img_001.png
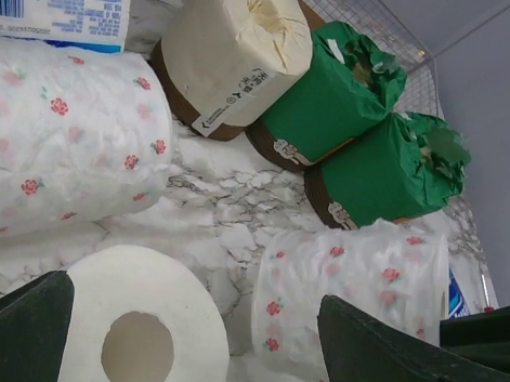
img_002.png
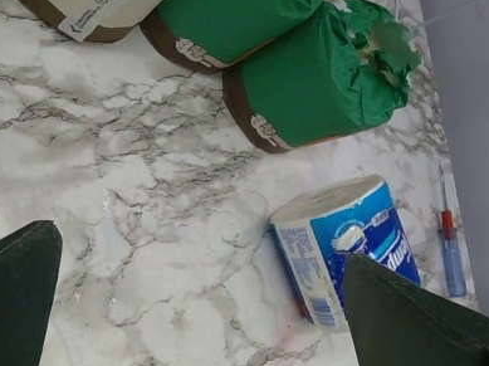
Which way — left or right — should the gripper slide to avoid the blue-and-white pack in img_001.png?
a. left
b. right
b
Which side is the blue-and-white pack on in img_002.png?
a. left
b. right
b
